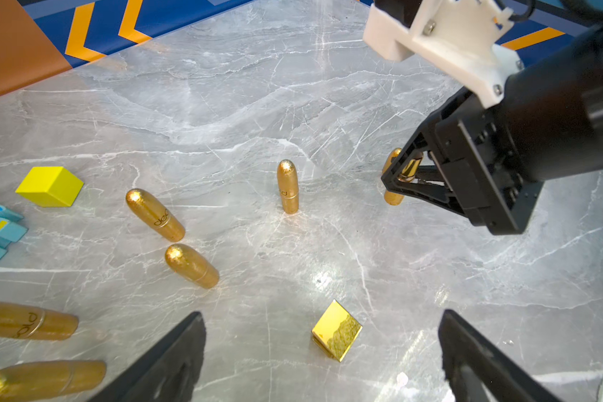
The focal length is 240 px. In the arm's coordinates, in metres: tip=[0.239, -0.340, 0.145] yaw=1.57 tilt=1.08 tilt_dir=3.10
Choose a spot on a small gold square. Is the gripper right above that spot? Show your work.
Small gold square: at (337, 329)
Where the gripper would land: (317, 336)
Error right in the picture ≈ 0.012 m
Error up in the picture ≈ 0.003 m
Picture right, in the arm's axes = (cos(yaw), sin(yaw)) = (cos(1.57), sin(1.57)) = (0.001, 1.000)
Picture up, in the arm's axes = (-sin(yaw), cos(yaw)) = (-1.000, 0.001)
Move = error right × picture right + error up × picture up = 0.012 × (0.001, 1.000) + 0.003 × (-1.000, 0.001) = (-0.003, 0.012) m
Goal = tip + move = (0.239, -0.340) + (-0.003, 0.012) = (0.236, -0.328) m
Length of the move = √((-0.003)² + 0.012²) = 0.012 m
Lined up (within 0.02 m)? 0.012 < 0.02, so yes
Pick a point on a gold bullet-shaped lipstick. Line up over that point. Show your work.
Gold bullet-shaped lipstick: at (147, 207)
Where the gripper would land: (317, 336)
Error right in the picture ≈ -0.137 m
Error up in the picture ≈ 0.085 m
Picture right, in the arm's axes = (cos(yaw), sin(yaw)) = (cos(1.57), sin(1.57)) = (0.001, 1.000)
Picture up, in the arm's axes = (-sin(yaw), cos(yaw)) = (-1.000, 0.001)
Move = error right × picture right + error up × picture up = -0.137 × (0.001, 1.000) + 0.085 × (-1.000, 0.001) = (-0.085, -0.137) m
Goal = tip + move = (0.239, -0.340) + (-0.085, -0.137) = (0.154, -0.477) m
Length of the move = √((-0.085)² + (-0.137)²) = 0.161 m
Lined up already (within 0.02 m)? 0.161 ≥ 0.02, so no
